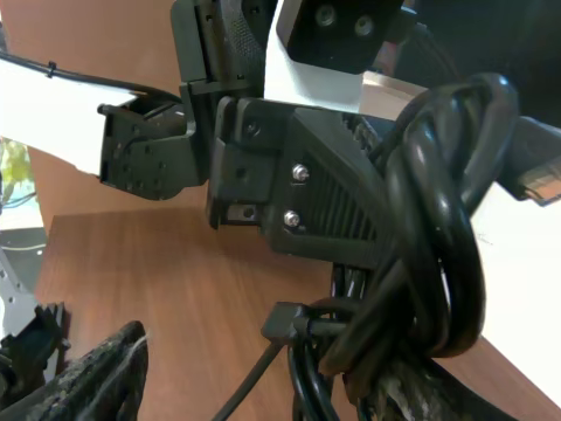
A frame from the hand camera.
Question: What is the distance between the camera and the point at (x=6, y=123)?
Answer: ~26.1 centimeters.

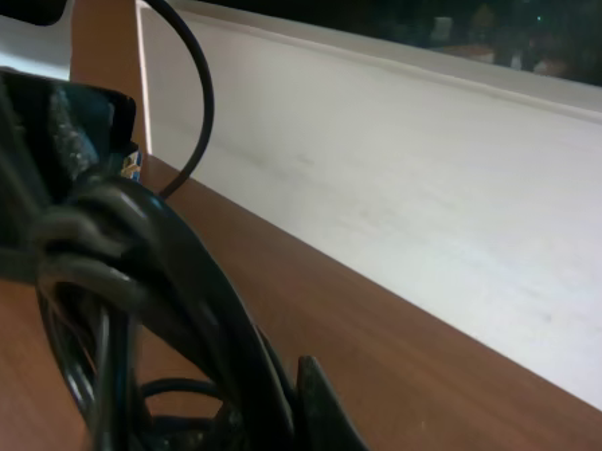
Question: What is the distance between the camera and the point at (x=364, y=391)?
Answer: ~59.5 centimeters.

